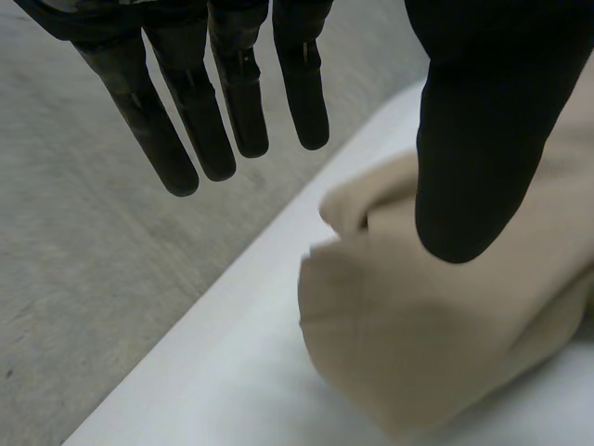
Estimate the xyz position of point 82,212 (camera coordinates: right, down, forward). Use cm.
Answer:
(-27.9, -1.8, 46.7)

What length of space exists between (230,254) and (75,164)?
247 millimetres

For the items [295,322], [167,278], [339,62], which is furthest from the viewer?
[339,62]

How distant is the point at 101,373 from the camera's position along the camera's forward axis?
17.87 inches

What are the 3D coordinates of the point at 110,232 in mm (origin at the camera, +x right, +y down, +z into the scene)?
(-250, 9, 484)

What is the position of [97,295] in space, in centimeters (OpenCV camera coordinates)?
(-25.7, 8.9, 46.5)

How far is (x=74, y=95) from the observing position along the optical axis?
1.579 ft

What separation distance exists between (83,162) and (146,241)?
130 mm

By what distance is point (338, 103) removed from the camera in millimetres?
783

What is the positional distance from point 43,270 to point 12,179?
0.114 m

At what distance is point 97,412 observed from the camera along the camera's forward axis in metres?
0.433

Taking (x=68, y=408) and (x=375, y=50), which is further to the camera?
(x=375, y=50)

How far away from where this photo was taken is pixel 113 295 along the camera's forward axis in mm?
476

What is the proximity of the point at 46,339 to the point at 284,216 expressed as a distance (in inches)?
14.45

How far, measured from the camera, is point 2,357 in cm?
40.1

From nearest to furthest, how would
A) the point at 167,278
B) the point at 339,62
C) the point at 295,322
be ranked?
the point at 295,322
the point at 167,278
the point at 339,62

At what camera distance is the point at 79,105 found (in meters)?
0.483

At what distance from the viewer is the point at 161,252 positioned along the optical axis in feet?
1.705

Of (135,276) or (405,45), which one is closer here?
(135,276)

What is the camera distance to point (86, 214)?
1.543ft

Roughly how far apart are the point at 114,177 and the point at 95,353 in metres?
0.230

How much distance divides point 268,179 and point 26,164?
0.348 m

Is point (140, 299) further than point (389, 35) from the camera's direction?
No
